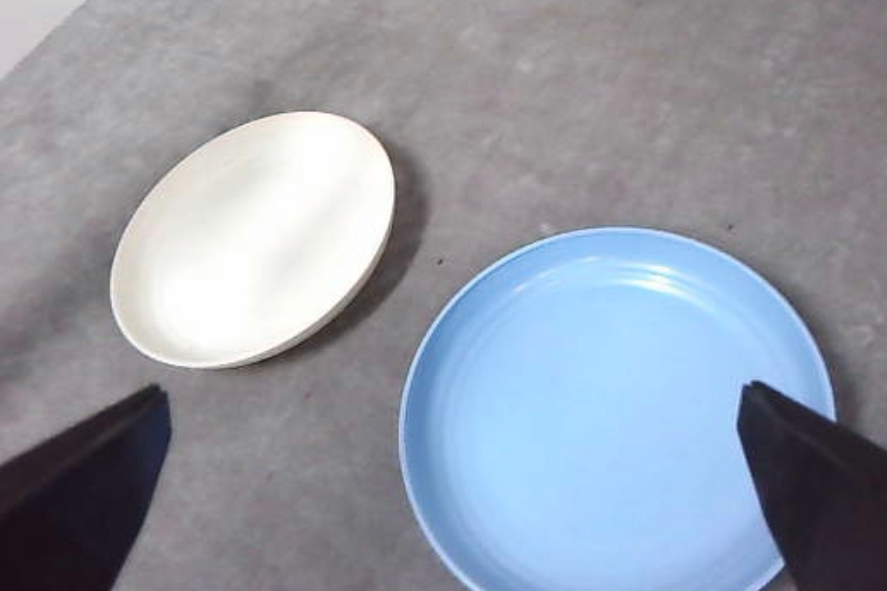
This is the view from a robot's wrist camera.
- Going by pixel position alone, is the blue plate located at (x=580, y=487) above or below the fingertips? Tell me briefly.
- In the frame, the blue plate located at (x=580, y=487) is below the fingertips.
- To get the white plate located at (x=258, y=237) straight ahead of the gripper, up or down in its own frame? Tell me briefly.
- Move down.
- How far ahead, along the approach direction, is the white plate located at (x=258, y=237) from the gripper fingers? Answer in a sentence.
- The white plate located at (x=258, y=237) lies ahead of the gripper tips, along the gripper axis, by 381 millimetres.
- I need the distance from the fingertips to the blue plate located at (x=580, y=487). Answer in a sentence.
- The Euclidean distance from the gripper fingertips to the blue plate located at (x=580, y=487) is 264 millimetres.
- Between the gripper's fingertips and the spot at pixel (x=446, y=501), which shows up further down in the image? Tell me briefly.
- In the image, the spot at pixel (x=446, y=501) appears further down.
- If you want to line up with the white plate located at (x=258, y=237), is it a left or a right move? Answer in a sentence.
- To bring the tool in line with the white plate located at (x=258, y=237), nudge it left.
